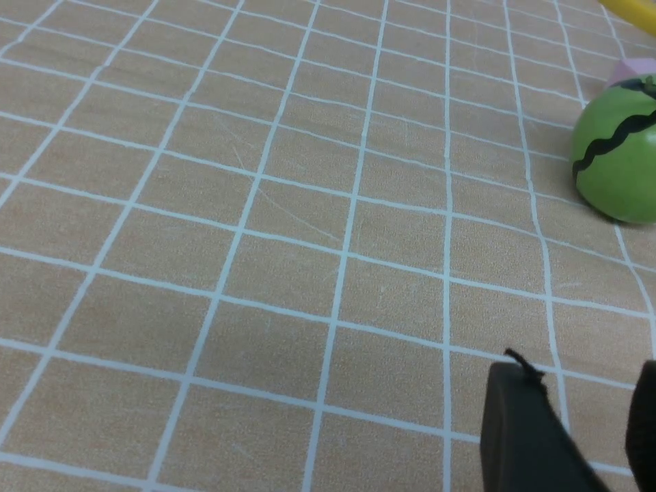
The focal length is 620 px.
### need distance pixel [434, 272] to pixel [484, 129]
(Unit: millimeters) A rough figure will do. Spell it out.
One hundred thirty-three millimetres

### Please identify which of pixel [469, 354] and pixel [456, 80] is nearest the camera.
Pixel [469, 354]

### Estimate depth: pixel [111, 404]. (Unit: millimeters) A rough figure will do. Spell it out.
Two hundred five millimetres

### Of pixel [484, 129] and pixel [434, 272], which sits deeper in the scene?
Pixel [484, 129]

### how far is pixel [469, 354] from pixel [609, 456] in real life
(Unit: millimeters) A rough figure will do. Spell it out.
Sixty-two millimetres

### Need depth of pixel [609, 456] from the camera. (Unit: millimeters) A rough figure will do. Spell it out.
Two hundred thirty millimetres

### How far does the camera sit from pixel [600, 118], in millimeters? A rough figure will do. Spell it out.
Three hundred six millimetres

